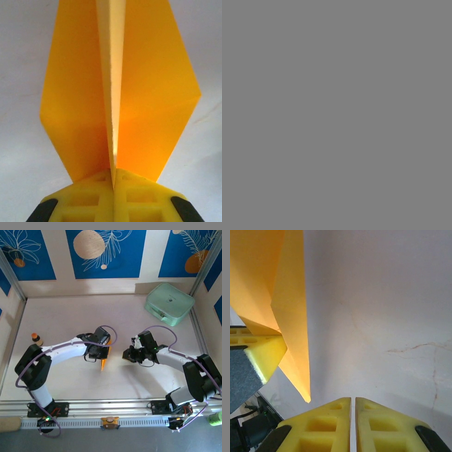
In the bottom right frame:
I'm trying to figure out if the spot at x=365, y=422 or the spot at x=255, y=314 is closer to the camera. Which? The spot at x=365, y=422
Depth of the paper plane at x=289, y=299 from the viewer, in mm? A rough figure will do. Roughly 140 mm
Okay, the spot at x=304, y=334 versus the spot at x=286, y=276: which one's closer to the camera? The spot at x=286, y=276
